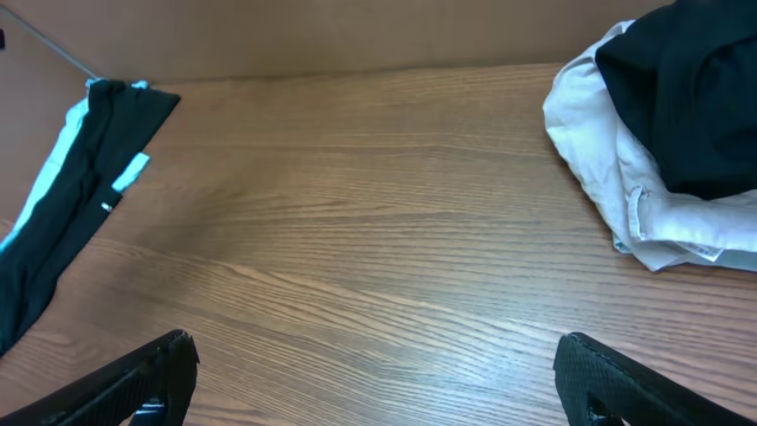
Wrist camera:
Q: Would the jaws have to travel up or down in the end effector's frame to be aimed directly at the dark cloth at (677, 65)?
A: To aim directly at the dark cloth at (677, 65), the end effector must shift, in its own frame, up.
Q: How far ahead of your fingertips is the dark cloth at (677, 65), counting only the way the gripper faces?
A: It's 0.263 m.
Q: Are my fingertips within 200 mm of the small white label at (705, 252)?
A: no
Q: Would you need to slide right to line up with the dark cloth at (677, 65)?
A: yes
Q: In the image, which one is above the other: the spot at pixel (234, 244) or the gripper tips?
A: In the image, the spot at pixel (234, 244) is above the gripper tips.
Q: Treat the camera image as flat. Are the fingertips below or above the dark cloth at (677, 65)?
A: In the camera image, the fingertips are below the dark cloth at (677, 65).
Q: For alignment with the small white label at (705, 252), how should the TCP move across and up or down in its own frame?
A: Shift 0.296 m to the right and 0.104 m down.
